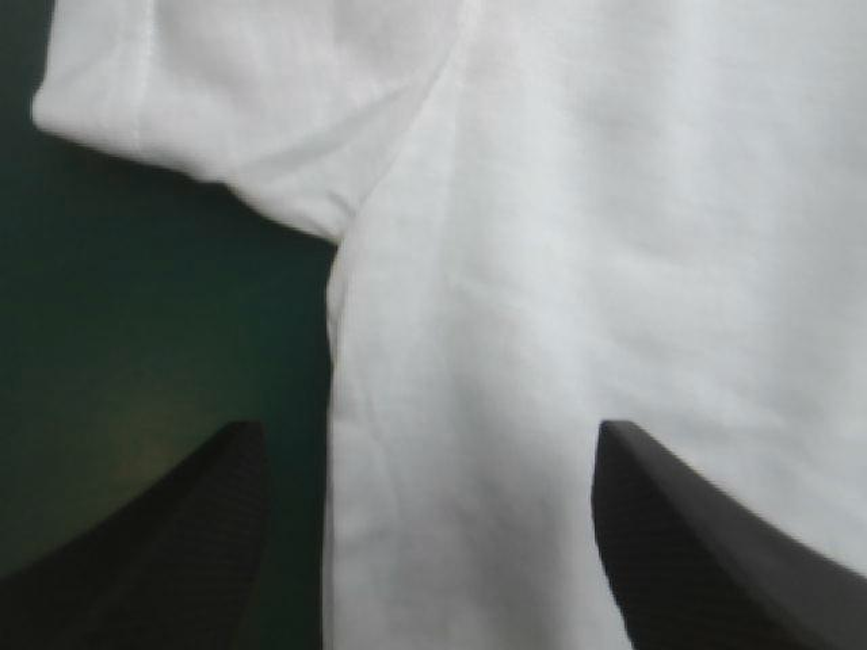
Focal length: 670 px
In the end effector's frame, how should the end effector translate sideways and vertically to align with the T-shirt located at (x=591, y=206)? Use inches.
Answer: 1.5 inches to the right, 1.4 inches up.
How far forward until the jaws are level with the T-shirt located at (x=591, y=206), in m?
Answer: About 0.053 meters.
